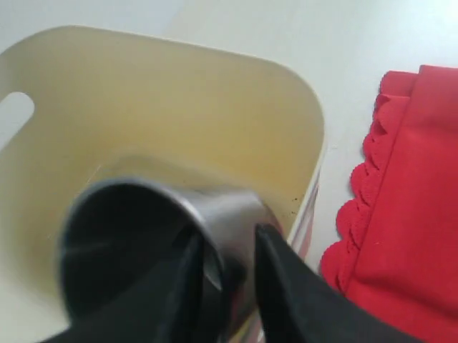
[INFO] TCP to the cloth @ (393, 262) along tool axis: 11.2 centimetres.
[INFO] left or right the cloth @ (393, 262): Right.
